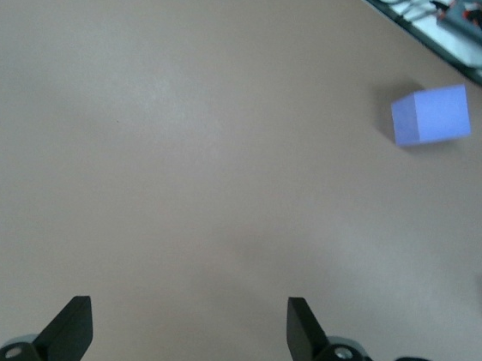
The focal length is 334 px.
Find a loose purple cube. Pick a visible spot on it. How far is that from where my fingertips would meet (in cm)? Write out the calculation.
Where the fingertips would meet: at (189, 316), depth ≈ 16.4 cm
Loose purple cube: at (431, 115), depth ≈ 40.2 cm
Ahead = object depth - fingertip depth = 40.2 - 16.4 = 23.8 cm
Right of the fingertips ≈ 28.1 cm
Down from the fingertips ≈ -15.4 cm
Distance = sqrt(ahead^2 + right^2 + down^2) = sqrt(23.8^2 + 28.1^2 + (-15.4)^2) = 39.9 cm
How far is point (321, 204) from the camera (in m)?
0.475
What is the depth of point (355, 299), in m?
0.477
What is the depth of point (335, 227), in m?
0.475
